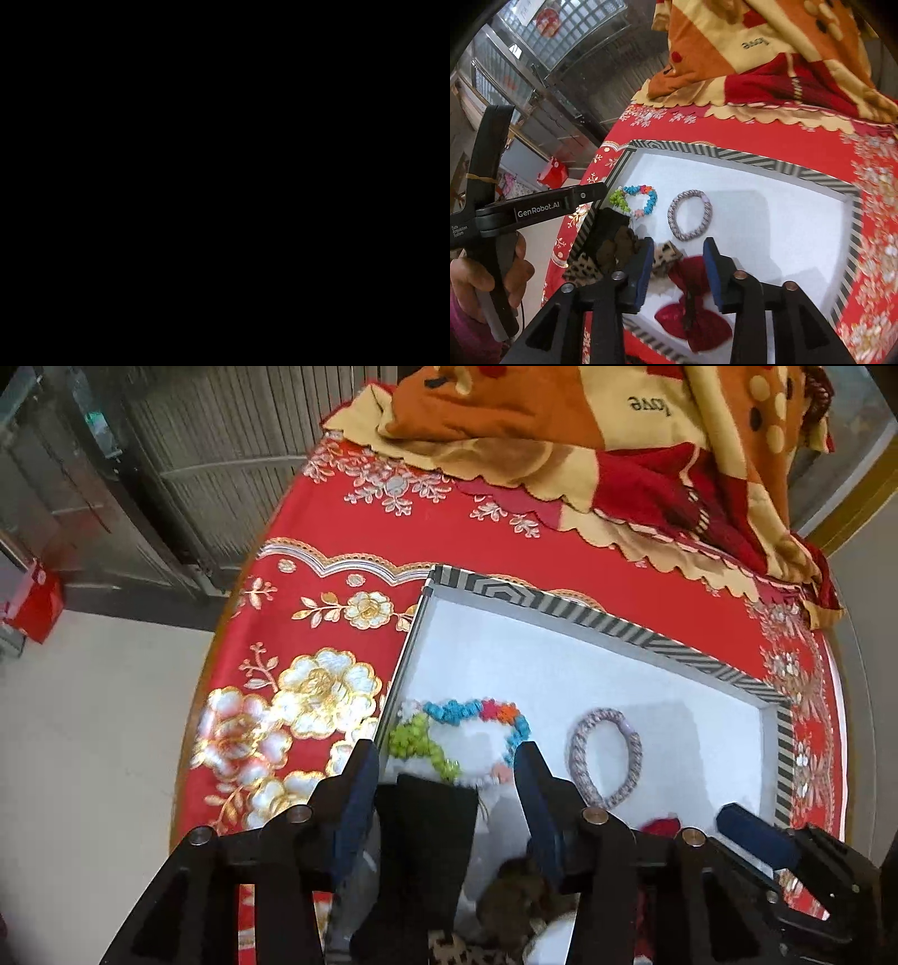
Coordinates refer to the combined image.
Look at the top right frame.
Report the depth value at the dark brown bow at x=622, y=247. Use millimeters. 176 mm
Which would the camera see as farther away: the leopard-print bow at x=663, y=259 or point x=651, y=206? Point x=651, y=206
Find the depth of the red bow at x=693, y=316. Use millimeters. 141 mm
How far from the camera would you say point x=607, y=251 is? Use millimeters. 179 mm
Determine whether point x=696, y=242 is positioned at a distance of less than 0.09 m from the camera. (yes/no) No
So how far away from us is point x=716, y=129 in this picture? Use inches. 10.2 in
